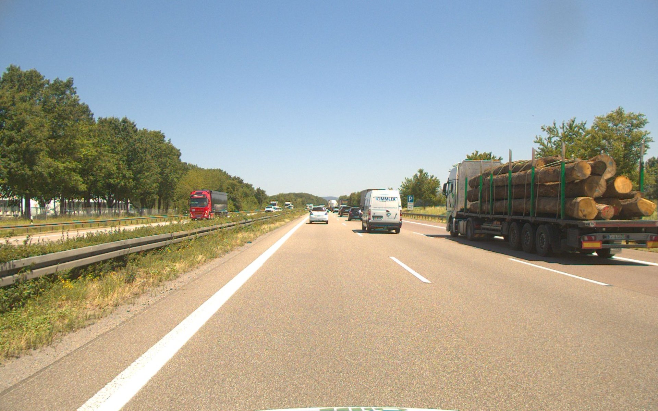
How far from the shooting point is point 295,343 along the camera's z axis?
6.18m

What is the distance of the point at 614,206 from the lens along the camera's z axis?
49.3 feet

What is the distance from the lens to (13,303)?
24.4 feet

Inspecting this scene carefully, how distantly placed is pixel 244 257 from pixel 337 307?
332 inches

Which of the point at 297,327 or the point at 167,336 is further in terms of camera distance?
the point at 297,327

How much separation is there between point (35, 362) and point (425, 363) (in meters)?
3.94

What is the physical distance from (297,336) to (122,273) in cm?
638

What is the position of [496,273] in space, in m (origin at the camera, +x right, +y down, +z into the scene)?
(3.87, 1.63, 13.25)

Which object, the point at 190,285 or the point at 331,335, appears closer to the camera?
the point at 331,335

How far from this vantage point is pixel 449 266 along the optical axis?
14706mm

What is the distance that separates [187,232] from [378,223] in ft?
52.6

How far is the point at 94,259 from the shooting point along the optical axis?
10.0 meters

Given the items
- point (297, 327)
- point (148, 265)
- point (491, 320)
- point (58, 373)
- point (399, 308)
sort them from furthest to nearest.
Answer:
point (148, 265) > point (399, 308) > point (491, 320) > point (297, 327) > point (58, 373)

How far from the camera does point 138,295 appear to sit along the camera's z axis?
9.70 m

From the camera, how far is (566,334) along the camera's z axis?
690 cm

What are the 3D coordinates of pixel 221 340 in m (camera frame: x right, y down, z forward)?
(-1.30, 1.51, 6.36)

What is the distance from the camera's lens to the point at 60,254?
340 inches

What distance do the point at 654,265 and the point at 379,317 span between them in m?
11.4

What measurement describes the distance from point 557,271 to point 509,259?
3164 millimetres

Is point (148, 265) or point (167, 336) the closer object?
point (167, 336)

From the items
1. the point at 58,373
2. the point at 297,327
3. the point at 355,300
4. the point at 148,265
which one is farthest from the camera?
the point at 148,265

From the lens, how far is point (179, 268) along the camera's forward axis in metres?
12.8

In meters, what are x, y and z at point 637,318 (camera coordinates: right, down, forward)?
(4.40, 1.60, 8.02)
